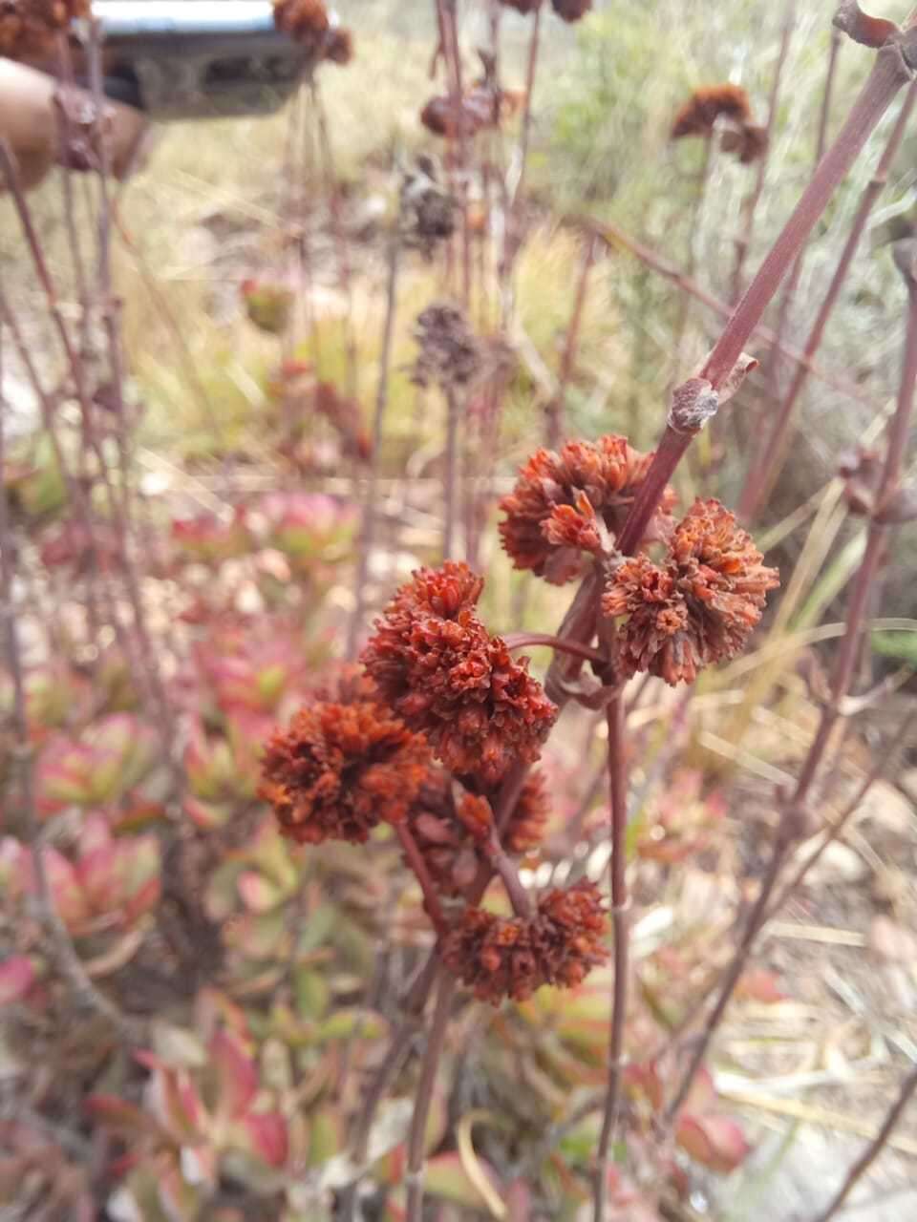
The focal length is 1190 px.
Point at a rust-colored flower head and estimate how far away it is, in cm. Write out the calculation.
Position in the image: (458, 676)
Edges: (401, 588), (511, 762)
Span in the image = √((511 - 401)² + (762 - 588)²) = 206 px
Real span ≈ 2.7 cm
Depth = focal length × real span / span in the image = 1190 × 2.7 / 206 = 15.6 cm
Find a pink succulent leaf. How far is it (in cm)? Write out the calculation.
Position in the image: (232, 1074)
Edges: (223, 1028), (237, 1118)
Span in the image = √((237 - 223)² + (1118 - 1028)²) = 91 px
Real span ≈ 2.3 cm
Depth = focal length × real span / span in the image = 1190 × 2.3 / 91 = 30.1 cm
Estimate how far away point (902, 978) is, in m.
0.44
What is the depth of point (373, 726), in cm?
18.6
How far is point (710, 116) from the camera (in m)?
0.31
